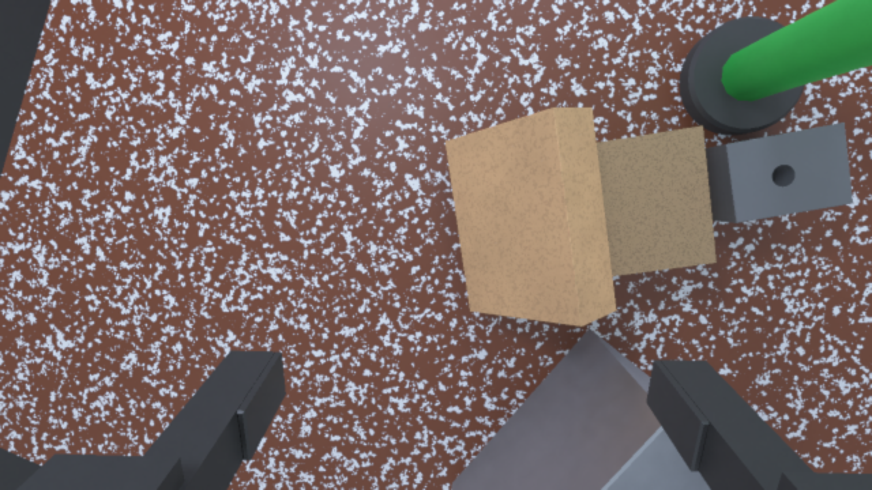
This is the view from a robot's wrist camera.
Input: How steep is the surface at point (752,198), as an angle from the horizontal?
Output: 0°
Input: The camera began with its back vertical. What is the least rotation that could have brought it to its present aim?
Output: 83°
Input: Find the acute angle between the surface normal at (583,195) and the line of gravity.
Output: 42°
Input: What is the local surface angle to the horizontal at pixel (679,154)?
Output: 0°
